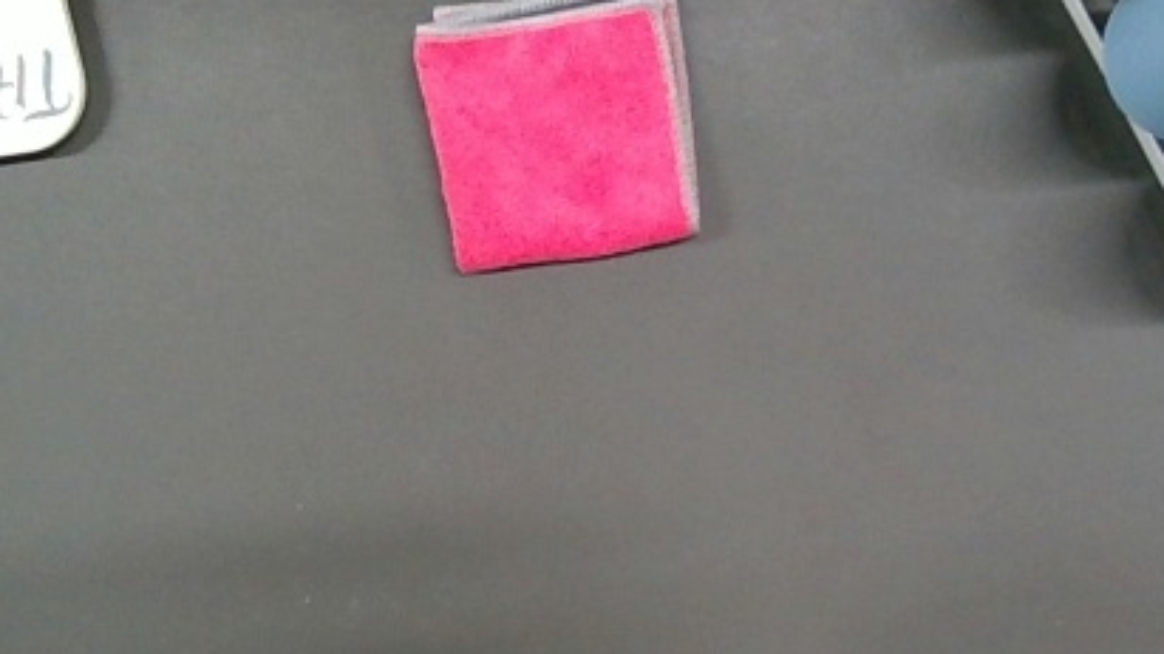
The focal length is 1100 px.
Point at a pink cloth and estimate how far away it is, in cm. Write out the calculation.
Pixel: (556, 92)
Edges: (434, 147), (686, 107)
Size in the image = sqrt((686 - 434)**2 + (147 - 107)**2) = 255 px
True size ~ 12.1 cm
Depth = focal length * true size / size in the image = 1100 * 12.1 / 255 = 52.2 cm
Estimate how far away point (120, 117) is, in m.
0.538
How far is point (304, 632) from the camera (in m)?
0.599
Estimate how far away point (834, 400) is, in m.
0.565
